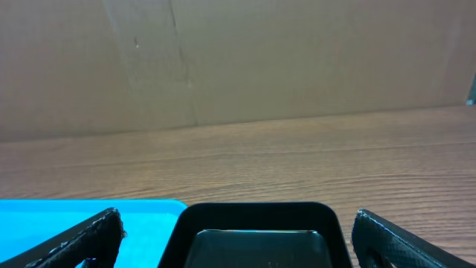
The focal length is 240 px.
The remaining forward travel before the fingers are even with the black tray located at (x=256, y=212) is 16 cm.
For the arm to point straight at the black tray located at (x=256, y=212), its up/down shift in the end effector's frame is 15 cm down.
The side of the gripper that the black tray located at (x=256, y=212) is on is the right.
